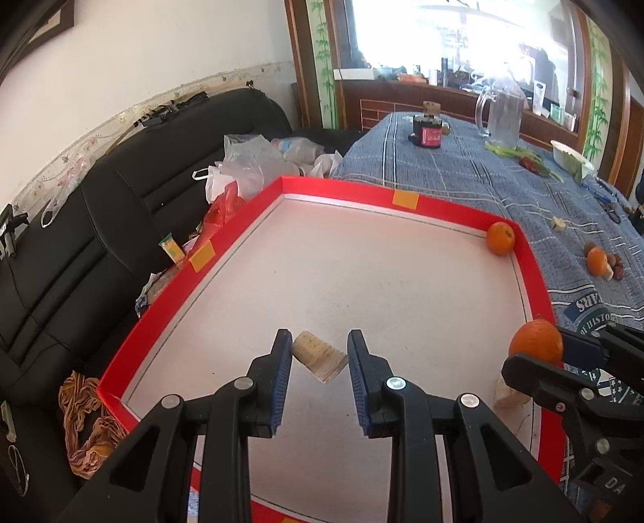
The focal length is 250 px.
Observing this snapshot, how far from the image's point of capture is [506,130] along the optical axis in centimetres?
35.1

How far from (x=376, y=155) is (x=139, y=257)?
0.768m

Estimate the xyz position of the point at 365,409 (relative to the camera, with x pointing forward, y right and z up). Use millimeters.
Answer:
(71, 15, -44)

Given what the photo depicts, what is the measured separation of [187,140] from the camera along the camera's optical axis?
2.503 feet

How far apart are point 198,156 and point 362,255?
35.43 inches

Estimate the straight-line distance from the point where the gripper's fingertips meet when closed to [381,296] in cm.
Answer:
6.0

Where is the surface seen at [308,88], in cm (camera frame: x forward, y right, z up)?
(115.5, -6.2, 106.9)

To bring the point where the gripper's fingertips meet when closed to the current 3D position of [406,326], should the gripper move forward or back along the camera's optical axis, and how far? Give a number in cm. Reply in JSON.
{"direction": "forward", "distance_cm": 1.9}

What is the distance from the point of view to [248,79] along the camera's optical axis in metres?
1.048

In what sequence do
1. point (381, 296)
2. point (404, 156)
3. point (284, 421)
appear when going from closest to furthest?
point (284, 421), point (381, 296), point (404, 156)

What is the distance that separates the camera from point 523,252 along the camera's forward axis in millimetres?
168

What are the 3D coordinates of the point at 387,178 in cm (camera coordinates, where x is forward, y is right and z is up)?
(29.8, 8.8, 12.3)

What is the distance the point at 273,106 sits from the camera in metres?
1.030

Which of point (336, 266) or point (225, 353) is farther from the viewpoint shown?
point (336, 266)

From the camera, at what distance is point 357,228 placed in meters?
0.222

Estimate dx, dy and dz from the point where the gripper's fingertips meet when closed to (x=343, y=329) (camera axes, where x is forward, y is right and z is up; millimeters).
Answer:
(20, 15, 0)

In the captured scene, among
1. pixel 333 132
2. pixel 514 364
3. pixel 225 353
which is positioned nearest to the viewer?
pixel 514 364

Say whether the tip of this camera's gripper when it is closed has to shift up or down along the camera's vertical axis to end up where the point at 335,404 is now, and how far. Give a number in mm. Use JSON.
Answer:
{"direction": "down", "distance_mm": 34}

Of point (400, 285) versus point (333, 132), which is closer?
point (400, 285)

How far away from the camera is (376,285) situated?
17.5cm

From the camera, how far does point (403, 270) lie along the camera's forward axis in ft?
0.602

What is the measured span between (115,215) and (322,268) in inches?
31.70

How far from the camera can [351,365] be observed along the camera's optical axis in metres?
0.101

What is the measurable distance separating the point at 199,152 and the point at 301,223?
842 mm

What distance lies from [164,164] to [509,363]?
1.000 m

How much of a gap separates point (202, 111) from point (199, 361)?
3.507 ft

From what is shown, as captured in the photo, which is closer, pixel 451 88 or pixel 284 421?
pixel 284 421
